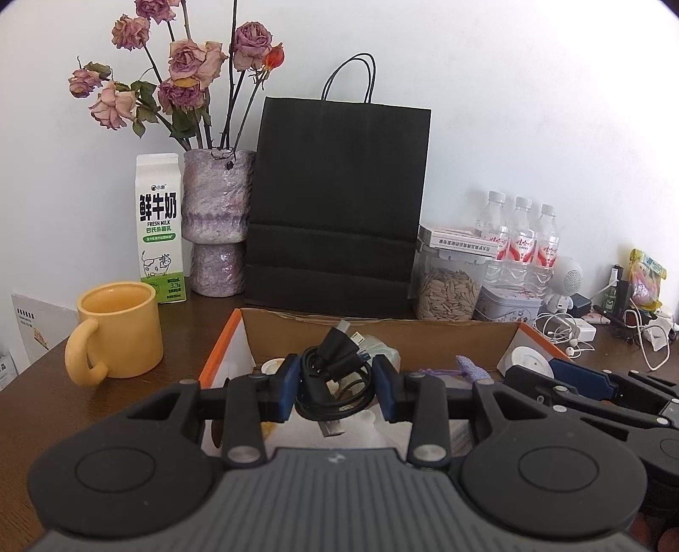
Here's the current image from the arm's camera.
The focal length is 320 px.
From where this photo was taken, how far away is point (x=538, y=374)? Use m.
Around 0.150 m.
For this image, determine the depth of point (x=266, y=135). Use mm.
Point (x=266, y=135) sits about 423 mm away.
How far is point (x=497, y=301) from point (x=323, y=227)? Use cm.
About 29.8 cm.
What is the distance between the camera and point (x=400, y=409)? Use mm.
Maybe 97 mm.
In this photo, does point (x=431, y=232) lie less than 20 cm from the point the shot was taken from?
no
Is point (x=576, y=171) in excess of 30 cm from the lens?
yes
